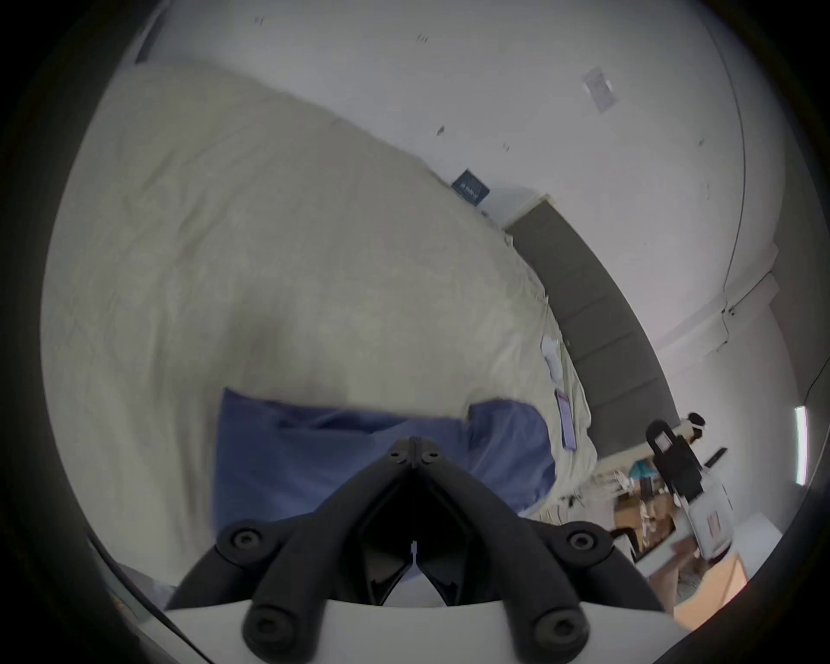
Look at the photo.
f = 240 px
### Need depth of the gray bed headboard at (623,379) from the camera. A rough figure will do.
~54 cm

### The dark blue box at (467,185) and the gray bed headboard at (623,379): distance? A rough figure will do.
~104 cm

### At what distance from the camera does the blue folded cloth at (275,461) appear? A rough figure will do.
~14 cm

